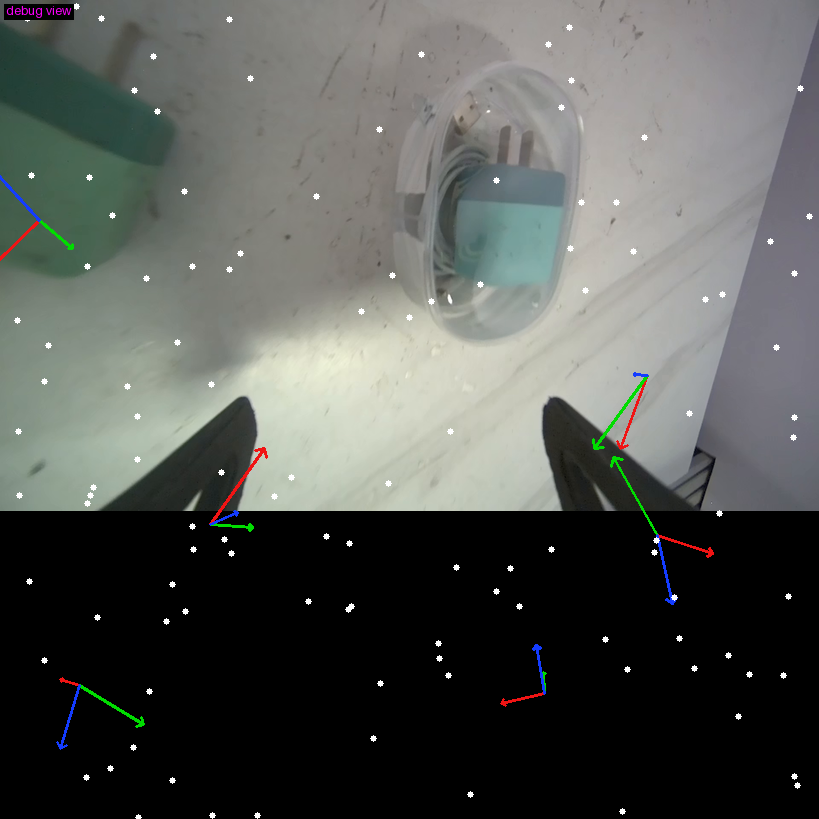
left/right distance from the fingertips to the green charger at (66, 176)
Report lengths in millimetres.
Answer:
80 mm left.
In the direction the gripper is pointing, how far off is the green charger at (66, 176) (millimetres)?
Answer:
7 mm.
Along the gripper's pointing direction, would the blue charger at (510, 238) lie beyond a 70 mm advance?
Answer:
No.
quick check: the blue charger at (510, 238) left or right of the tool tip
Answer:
Right.
